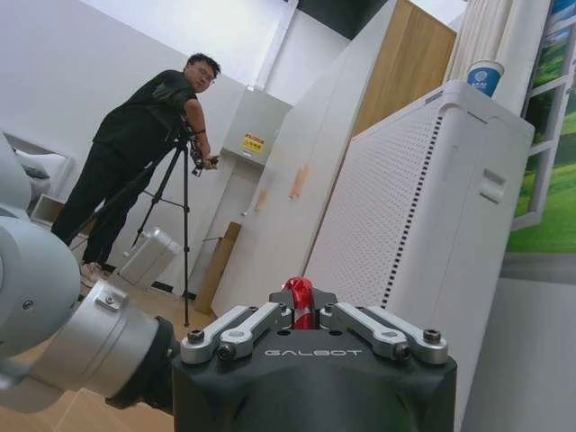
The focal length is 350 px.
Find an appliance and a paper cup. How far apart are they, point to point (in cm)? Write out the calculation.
Appliance: pixel (423, 199), depth ≈ 81.5 cm
Paper cup: pixel (485, 77), depth ≈ 92.1 cm
Gap across the image ≈ 38.9 cm
Depth gap = 92.1 - 81.5 = 10.6 cm
Straight-line distance = √(gap across the image² + depth gap²) = √(38.9² + 10.6²) = 40.3 cm
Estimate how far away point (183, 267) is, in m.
3.001
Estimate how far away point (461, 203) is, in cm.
83.5
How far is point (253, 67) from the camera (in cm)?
339.4
